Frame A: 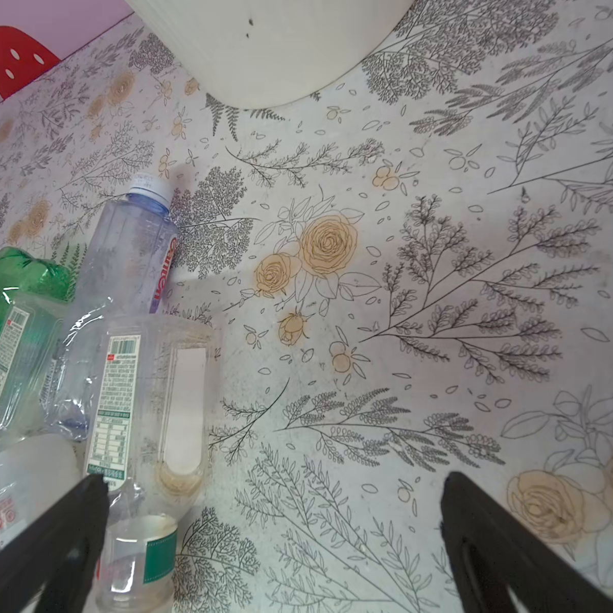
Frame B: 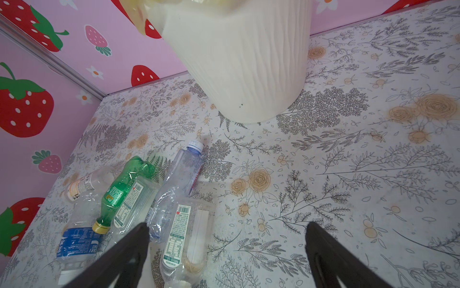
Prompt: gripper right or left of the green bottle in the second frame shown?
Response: right

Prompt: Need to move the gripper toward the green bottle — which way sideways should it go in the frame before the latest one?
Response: left

